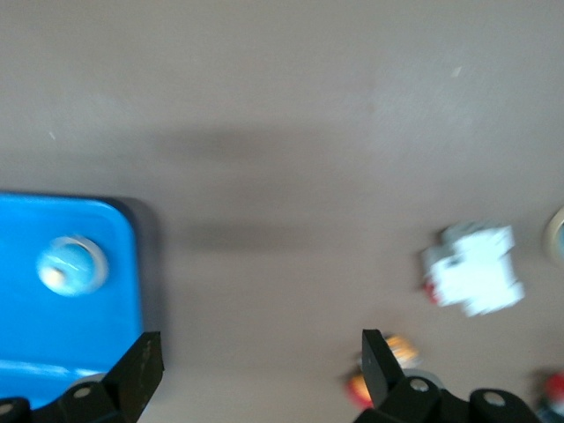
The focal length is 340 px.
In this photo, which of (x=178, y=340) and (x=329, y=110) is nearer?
(x=329, y=110)

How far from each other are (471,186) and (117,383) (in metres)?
0.328

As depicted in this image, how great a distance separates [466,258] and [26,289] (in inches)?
19.04

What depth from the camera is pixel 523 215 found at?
0.327 meters

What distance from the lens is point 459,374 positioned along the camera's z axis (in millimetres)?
374

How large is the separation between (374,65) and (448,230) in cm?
17.1

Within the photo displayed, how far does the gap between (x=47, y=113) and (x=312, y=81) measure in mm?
275

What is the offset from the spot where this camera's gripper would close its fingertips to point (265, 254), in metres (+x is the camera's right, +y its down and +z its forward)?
(-0.009, -0.016, 0.200)

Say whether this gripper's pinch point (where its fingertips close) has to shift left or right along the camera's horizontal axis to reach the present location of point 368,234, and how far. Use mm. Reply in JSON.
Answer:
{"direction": "right", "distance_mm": 97}

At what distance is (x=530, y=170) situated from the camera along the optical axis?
1.041 ft

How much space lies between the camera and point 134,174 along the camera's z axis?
357 mm

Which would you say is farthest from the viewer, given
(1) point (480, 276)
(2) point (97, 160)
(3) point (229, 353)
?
(3) point (229, 353)

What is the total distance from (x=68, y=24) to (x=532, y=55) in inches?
16.94

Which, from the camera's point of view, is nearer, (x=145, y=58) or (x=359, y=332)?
(x=145, y=58)

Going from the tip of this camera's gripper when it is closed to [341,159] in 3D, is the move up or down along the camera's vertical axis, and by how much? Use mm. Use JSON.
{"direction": "up", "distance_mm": 112}

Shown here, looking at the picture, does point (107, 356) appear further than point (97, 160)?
Yes

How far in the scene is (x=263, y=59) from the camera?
1.043 feet

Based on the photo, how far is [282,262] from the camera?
0.364 meters

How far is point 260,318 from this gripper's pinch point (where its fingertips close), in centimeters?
22.7

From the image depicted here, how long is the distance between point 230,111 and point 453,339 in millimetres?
334

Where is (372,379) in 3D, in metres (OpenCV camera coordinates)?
(0.034, 0.064, 0.131)

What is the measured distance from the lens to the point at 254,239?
0.361 meters

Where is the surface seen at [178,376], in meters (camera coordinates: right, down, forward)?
(-0.128, 0.200, 0.413)

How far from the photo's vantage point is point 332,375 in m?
0.391

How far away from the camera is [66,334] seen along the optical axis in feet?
1.350

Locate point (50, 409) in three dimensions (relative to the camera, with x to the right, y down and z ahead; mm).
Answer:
(-71, 60, 103)

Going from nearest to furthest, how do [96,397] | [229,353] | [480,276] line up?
[96,397], [480,276], [229,353]
